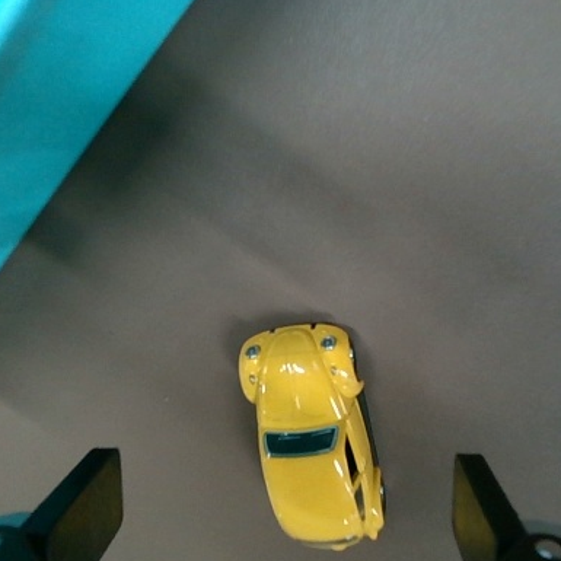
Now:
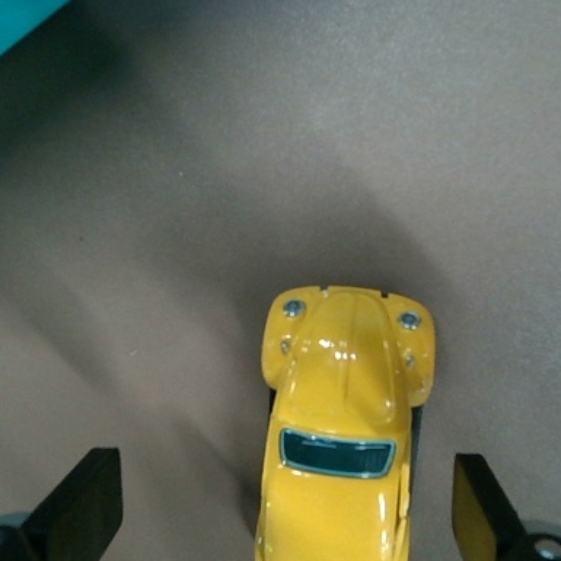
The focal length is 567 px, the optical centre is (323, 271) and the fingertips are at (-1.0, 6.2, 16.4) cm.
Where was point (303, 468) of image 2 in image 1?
[281, 455]
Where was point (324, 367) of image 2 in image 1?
[280, 386]
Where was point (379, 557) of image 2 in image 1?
[349, 501]
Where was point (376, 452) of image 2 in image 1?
[326, 435]
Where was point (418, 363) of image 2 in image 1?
[341, 369]
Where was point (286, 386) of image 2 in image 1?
[260, 404]
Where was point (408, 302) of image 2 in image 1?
[329, 328]
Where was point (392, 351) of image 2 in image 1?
[320, 367]
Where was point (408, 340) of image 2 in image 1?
[330, 357]
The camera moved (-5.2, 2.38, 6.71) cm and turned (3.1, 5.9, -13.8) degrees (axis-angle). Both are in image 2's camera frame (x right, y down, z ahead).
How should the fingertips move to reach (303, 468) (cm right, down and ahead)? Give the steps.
Same point in image 1: (281, 455)
Lens distortion: small
Corrected for the turn = (281, 455) rotated by (-3.1, -5.9, 13.8) degrees = (172, 470)
Disparity in x = 172 - 303 = -131 px
Pixels from centre = 172 - 323 = -151 px
Depth = (focal length * move right - pixels from centre * move ahead) / disparity = (567 * (-5.2) - (-151) * 6.71) / (-131) = (-2948.4 - (-1013.21)) / (-131) = -1935.19 / (-131) = 14.8 cm
Right of the camera = (x - centre x) * depth / focal length = (303 - 323) * 14.8 / 567 = -0.5 cm
Down from the camera = (y - centre y) * depth / focal length = (468 - 271) * 14.8 / 567 = 5.1 cm
Offset = (right, down, depth) - fingertips = (-0.5, 5.1, 14.8) - (-1.0, 6.2, 16.4) = (0.5, -1.1, -1.6) cm
Would closing now pinch that exact spot? maybe
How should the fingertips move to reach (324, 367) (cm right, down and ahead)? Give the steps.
Same point in image 1: (280, 386)
Lens distortion: small
Corrected for the turn = (280, 386) rotated by (-3.1, -5.9, 13.8) degrees = (189, 399)
Disparity in x = 189 - 324 = -135 px
Pixels from centre = 189 - 323 = -134 px
Depth = (focal length * move right - pixels from centre * move ahead) / disparity = (567 * (-5.2) - (-134) * 6.71) / (-135) = (-2948.4 - (-899.14)) / (-135) = -2049.26 / (-135) = 15.2 cm
Right of the camera = (x - centre x) * depth / focal length = (324 - 323) * 15.2 / 567 = 0.0 cm
Down from the camera = (y - centre y) * depth / focal length = (367 - 271) * 15.2 / 567 = 2.6 cm
Offset = (right, down, depth) - fingertips = (0.0, 2.6, 15.2) - (-1.0, 6.2, 16.4) = (1.0, -3.6, -1.2) cm
Would closing now pinch that exact spot? no
